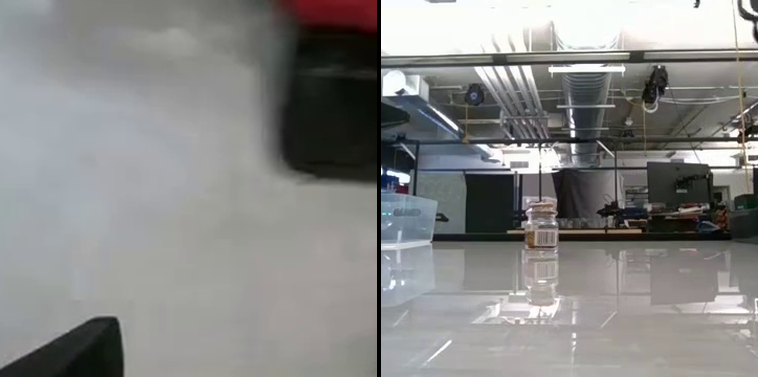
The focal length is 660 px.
As for pixel (53,364) and pixel (244,373), the farther away is pixel (244,373).
The estimated depth of pixel (94,327) from the camera is 10 centimetres.
The camera is separated from pixel (230,67) by 22 centimetres.
The distance from the camera to pixel (169,339) comes out to 28 centimetres.
The z-distance from the camera to pixel (278,270) is 26 centimetres.
From the lens, pixel (337,264) is about 26 centimetres away.
